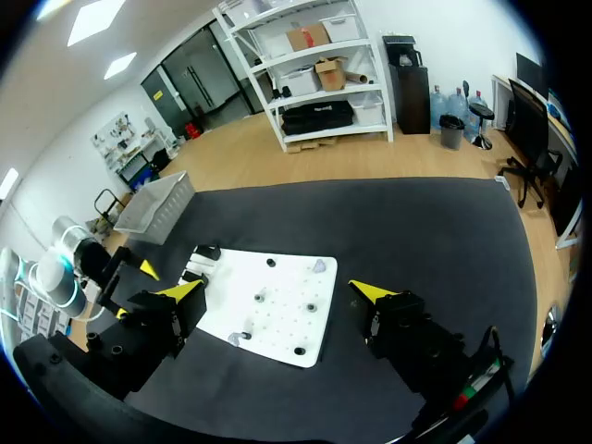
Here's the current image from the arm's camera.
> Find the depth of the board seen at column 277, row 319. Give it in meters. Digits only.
0.24
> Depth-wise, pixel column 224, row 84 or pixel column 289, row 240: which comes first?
pixel column 289, row 240
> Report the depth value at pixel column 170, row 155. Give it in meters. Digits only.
3.74
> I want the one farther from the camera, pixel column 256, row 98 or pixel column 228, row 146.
pixel column 256, row 98
